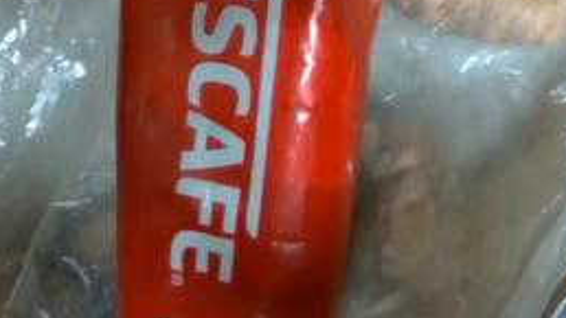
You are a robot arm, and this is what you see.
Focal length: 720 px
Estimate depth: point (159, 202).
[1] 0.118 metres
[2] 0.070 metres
[2]
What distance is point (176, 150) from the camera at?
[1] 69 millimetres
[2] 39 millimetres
[1]
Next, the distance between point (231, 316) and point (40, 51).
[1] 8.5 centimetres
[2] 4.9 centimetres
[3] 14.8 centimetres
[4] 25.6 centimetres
[2]
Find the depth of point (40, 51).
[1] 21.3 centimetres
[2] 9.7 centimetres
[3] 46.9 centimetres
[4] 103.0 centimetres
[2]
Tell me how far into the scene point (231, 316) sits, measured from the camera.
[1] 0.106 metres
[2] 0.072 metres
[2]
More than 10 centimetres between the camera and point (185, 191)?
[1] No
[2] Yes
[1]
